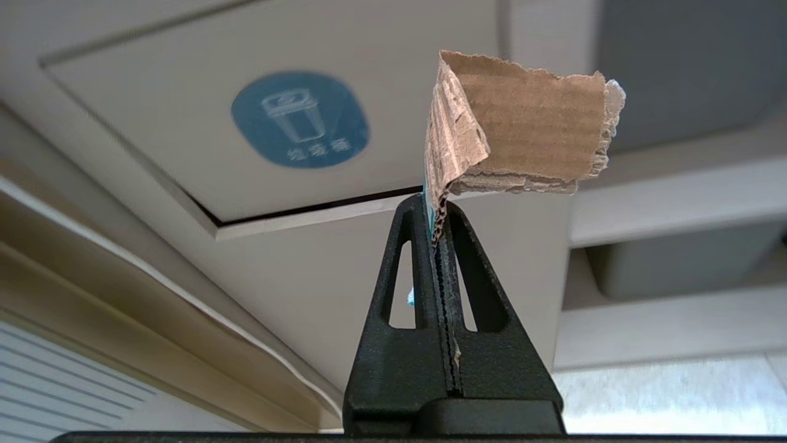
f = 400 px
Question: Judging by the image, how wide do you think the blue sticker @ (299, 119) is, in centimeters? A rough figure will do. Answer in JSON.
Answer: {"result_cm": 10}

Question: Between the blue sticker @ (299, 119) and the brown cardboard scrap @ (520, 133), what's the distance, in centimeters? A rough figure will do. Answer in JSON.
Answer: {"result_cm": 21}

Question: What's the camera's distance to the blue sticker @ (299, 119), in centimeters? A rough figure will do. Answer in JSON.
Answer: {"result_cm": 30}

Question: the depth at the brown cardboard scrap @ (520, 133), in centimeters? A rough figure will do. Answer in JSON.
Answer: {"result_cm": 12}

